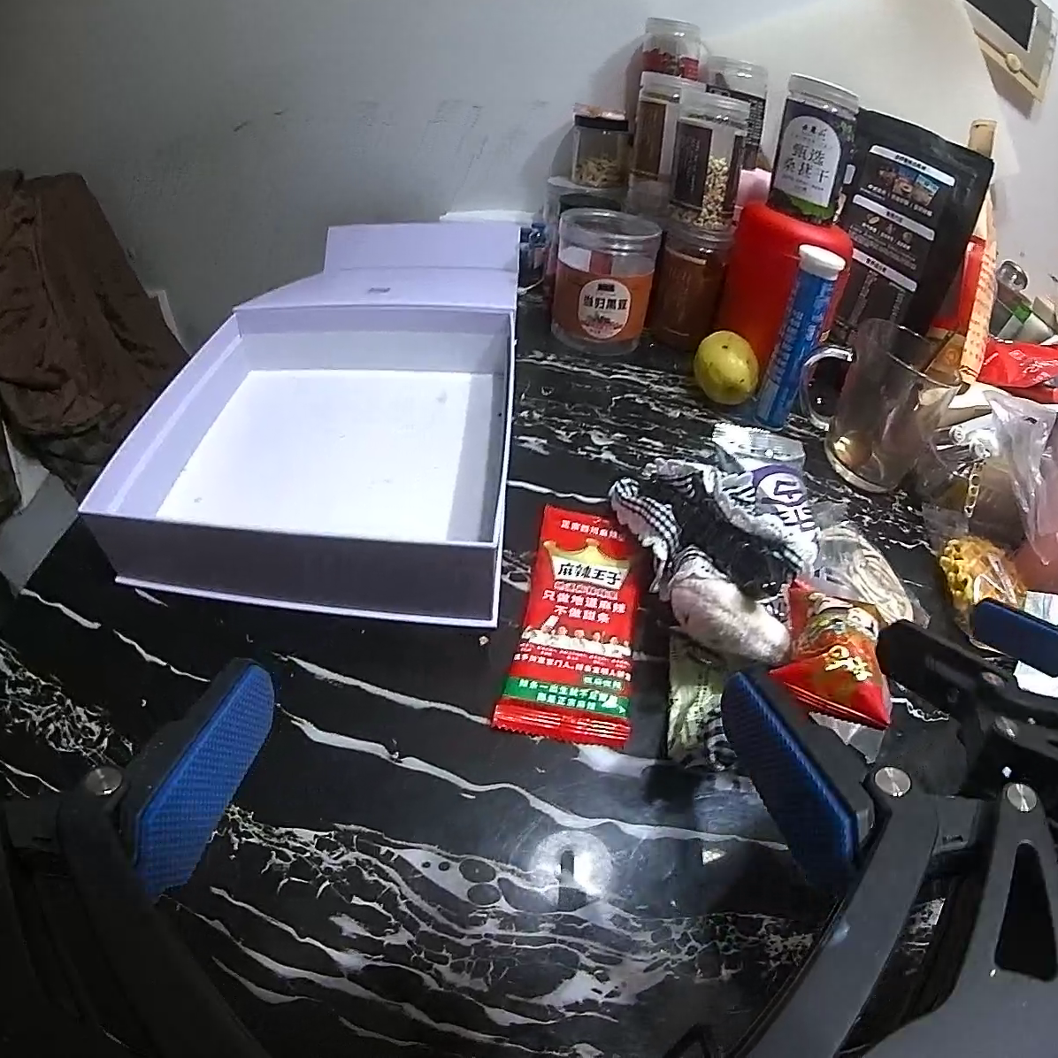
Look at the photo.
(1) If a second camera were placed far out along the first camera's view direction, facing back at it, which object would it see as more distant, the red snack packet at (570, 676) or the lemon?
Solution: the red snack packet
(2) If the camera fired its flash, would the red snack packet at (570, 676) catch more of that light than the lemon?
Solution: yes
